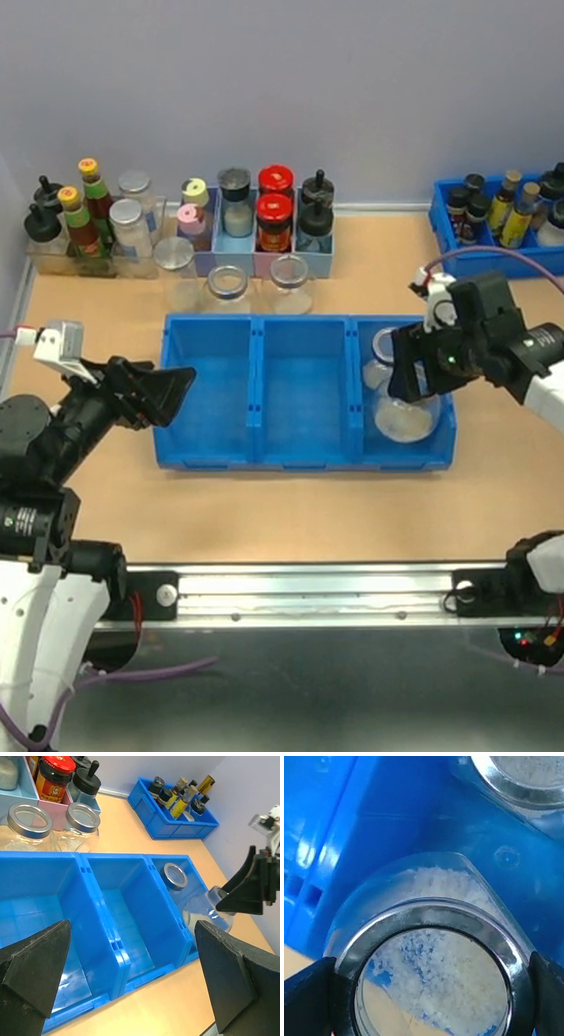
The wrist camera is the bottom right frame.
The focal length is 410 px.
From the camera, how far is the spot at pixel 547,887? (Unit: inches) 10.8 inches
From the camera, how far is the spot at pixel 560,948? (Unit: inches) 10.8 inches
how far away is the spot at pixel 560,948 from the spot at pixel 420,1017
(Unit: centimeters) 16.8 centimeters
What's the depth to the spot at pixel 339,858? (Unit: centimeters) 19.7 centimeters
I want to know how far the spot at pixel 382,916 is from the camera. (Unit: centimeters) 12.9 centimeters
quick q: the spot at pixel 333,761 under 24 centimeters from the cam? yes
